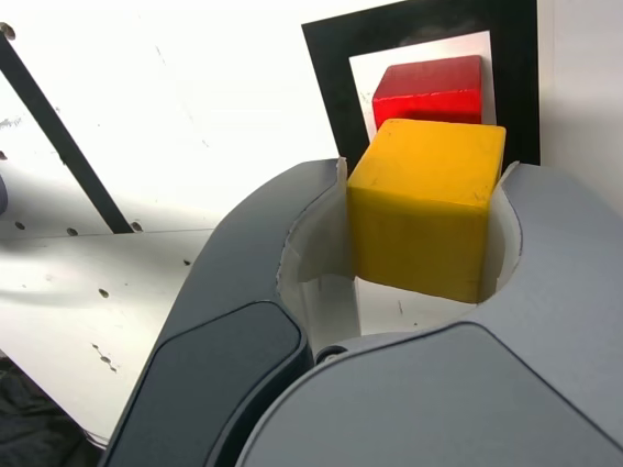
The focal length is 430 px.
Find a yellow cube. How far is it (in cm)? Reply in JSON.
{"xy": [423, 203], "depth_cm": 11.2}
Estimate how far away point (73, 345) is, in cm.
43.7
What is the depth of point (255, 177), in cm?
24.9
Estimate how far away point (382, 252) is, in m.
0.12
